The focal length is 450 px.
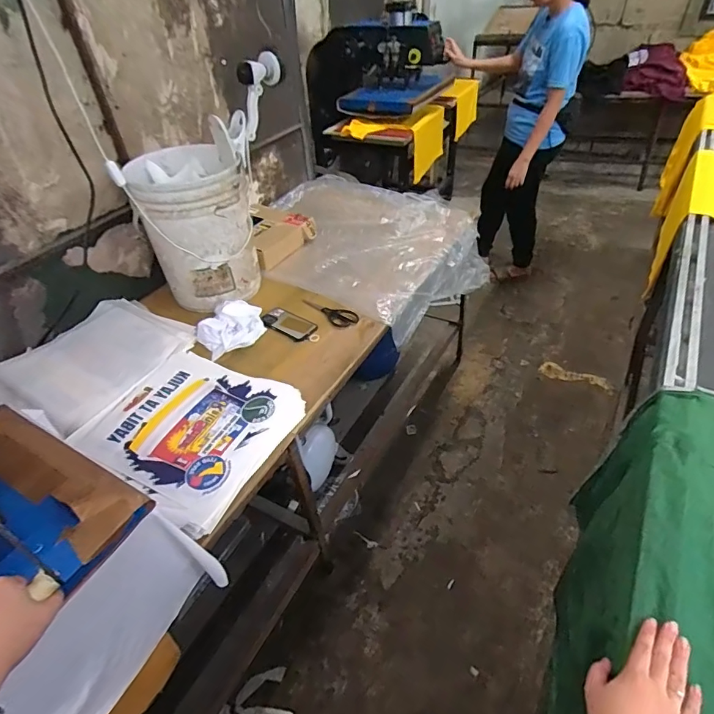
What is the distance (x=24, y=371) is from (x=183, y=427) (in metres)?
0.506

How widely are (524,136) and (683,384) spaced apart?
1.654m

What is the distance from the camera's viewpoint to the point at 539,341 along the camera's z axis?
224.8 cm

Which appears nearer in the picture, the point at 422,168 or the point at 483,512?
the point at 483,512

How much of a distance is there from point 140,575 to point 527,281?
8.141 feet

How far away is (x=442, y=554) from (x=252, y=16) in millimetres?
1933

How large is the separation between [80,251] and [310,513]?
92.6 cm

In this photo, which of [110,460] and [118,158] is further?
[118,158]

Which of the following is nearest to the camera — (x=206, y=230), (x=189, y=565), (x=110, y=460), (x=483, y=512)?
(x=189, y=565)

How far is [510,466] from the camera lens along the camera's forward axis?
175.0cm

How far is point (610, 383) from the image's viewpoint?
2019 mm

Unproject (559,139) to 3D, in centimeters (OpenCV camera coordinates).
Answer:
(94.1, -100.9, 209.2)

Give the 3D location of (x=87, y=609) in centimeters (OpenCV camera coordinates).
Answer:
(-35.8, 33.5, 59.8)

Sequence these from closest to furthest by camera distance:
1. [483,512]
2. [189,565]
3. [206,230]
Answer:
[189,565], [206,230], [483,512]

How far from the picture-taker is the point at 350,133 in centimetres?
235.5

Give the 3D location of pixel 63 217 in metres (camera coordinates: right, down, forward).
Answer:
(-0.792, -0.376, 1.217)

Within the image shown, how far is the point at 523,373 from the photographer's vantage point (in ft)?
6.790

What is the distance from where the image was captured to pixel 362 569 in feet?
4.809

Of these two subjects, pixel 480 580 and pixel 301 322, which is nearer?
pixel 301 322

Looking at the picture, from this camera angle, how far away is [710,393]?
824 millimetres

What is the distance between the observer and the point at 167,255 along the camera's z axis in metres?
1.209

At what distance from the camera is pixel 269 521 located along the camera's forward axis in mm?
1582

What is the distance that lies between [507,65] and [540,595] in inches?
96.67
